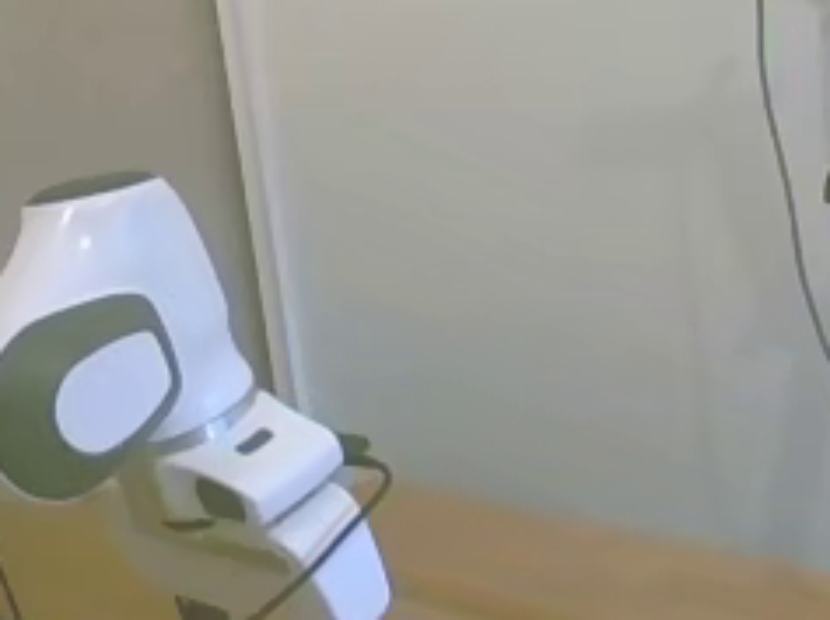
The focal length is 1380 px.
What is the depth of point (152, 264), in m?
0.672
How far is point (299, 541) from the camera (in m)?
0.676
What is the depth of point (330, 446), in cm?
69.8
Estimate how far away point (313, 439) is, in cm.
70.0
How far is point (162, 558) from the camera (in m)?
0.792
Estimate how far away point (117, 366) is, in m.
0.631
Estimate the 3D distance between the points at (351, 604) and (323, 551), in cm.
3.2
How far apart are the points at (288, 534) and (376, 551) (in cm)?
5.2
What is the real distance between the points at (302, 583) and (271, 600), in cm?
3.8
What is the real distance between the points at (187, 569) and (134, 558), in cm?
5.3
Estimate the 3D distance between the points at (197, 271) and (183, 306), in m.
0.021
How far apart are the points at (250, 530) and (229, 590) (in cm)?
7.9
